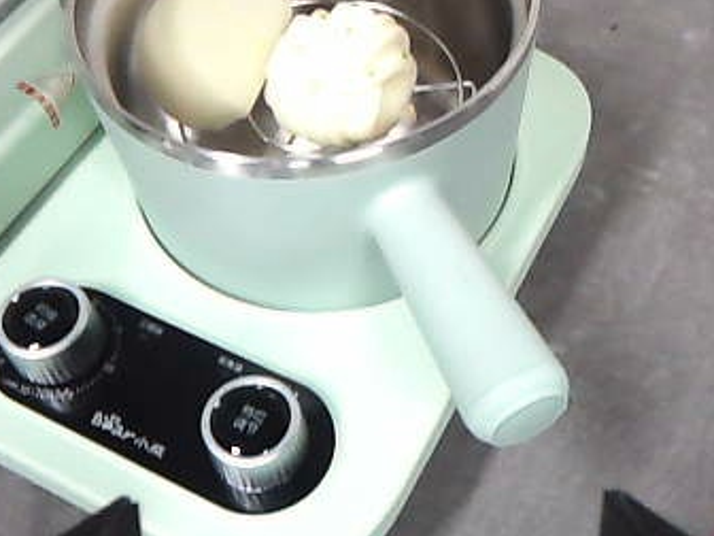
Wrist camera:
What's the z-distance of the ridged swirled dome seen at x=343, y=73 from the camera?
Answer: approximately 33.4 centimeters
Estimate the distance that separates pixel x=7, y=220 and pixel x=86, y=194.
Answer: approximately 3.2 centimeters
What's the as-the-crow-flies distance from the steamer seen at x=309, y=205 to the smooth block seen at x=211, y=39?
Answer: approximately 8.3 centimeters
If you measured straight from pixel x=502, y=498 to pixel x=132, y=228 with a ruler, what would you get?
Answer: approximately 17.7 centimeters
